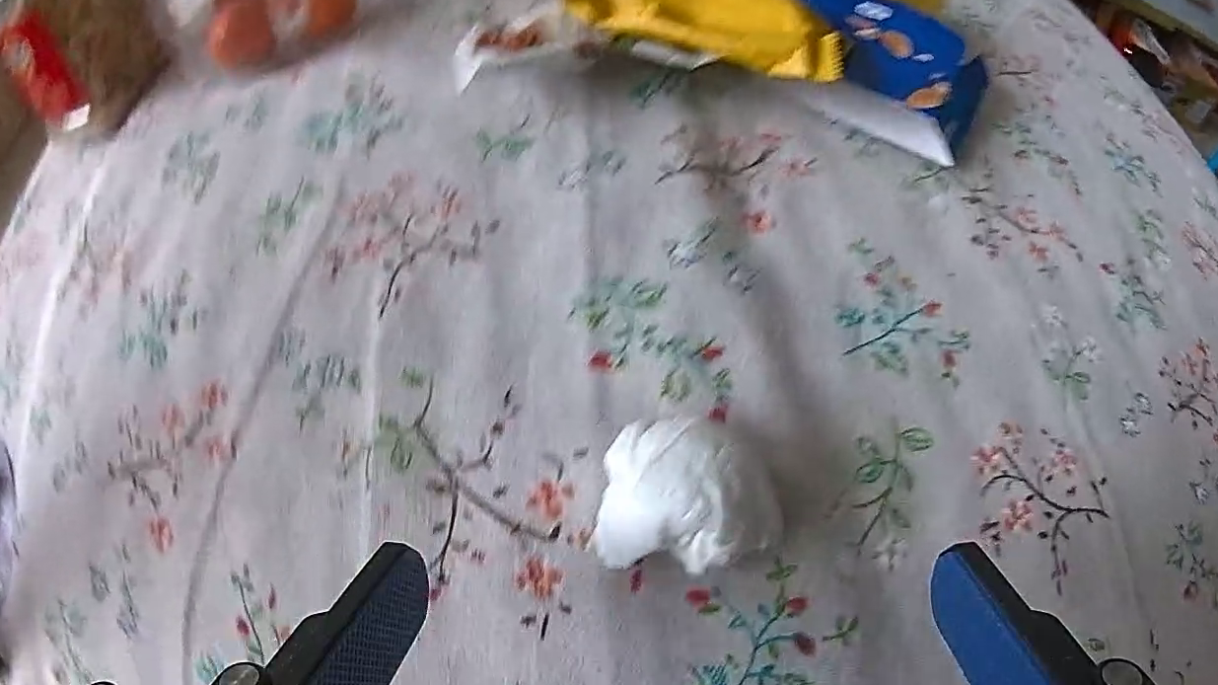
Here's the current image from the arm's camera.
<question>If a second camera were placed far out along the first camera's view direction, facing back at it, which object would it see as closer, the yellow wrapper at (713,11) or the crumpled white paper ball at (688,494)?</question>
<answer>the yellow wrapper</answer>
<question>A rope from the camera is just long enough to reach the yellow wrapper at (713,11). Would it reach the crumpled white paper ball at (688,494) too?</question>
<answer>yes</answer>
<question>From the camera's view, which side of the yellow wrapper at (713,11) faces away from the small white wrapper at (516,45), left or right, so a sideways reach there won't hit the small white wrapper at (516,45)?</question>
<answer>right</answer>
